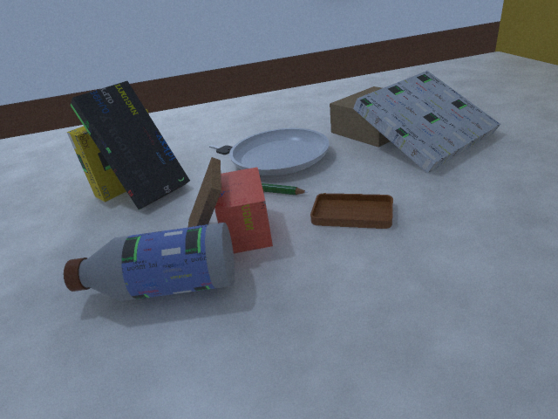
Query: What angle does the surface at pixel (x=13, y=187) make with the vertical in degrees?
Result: 90
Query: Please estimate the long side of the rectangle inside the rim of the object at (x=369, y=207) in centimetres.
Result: 8
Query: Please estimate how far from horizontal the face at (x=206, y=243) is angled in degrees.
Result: 29
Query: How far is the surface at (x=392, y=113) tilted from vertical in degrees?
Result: 64
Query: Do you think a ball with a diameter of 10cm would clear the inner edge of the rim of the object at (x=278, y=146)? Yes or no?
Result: Yes
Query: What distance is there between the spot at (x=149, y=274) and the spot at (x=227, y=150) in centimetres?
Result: 34
